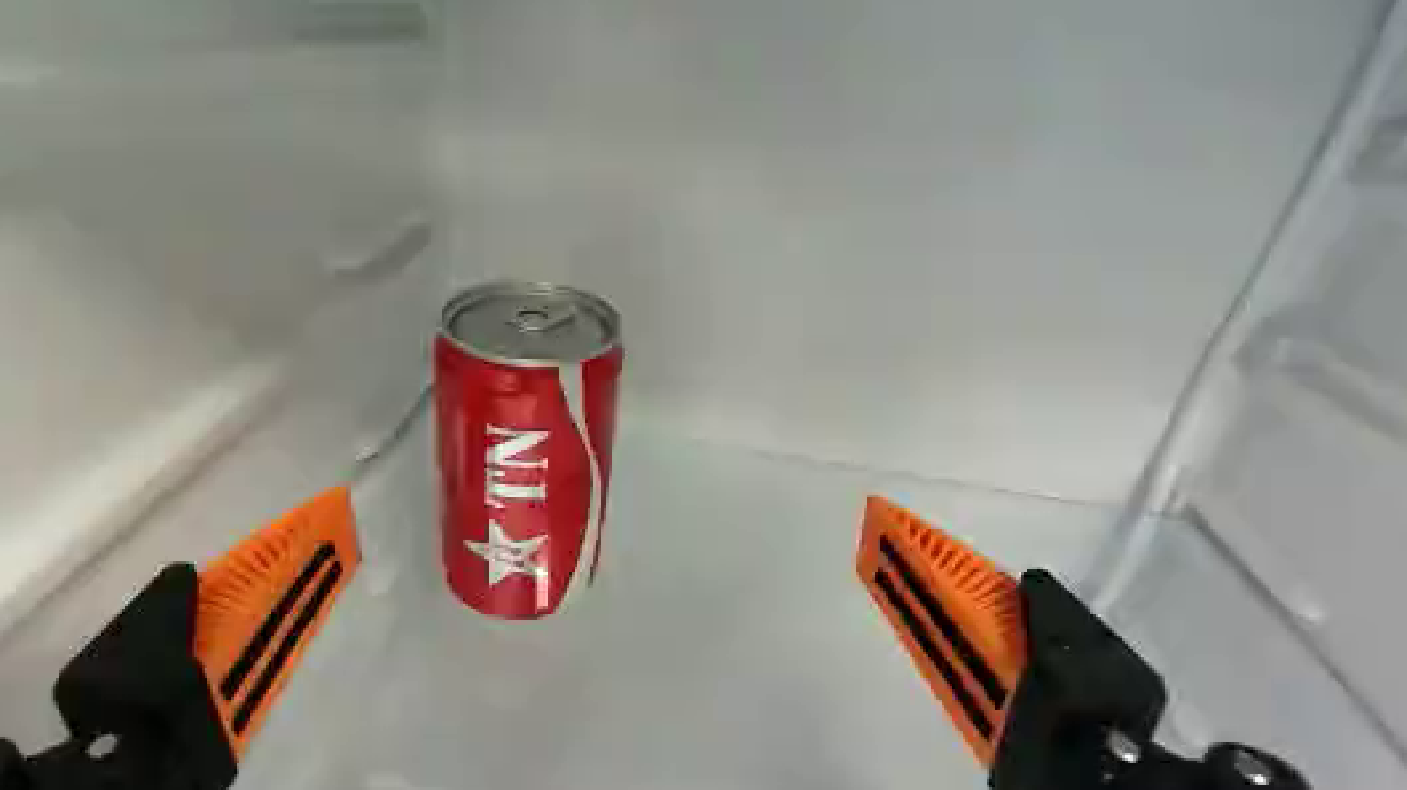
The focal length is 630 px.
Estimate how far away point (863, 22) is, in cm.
25.3
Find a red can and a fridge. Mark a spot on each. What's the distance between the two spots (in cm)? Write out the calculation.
Red can: pixel (527, 352), depth ~ 17.5 cm
Fridge: pixel (958, 59), depth ~ 25.3 cm
Gap in the image plane ~ 20.1 cm
Depth gap = 25.3 - 17.5 = 7.8 cm
Distance = sqrt(gap in the image plane**2 + depth gap**2) = sqrt(20.1**2 + 7.8**2) = 21.6 cm
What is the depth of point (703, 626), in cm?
38.2
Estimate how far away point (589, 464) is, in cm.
19.3
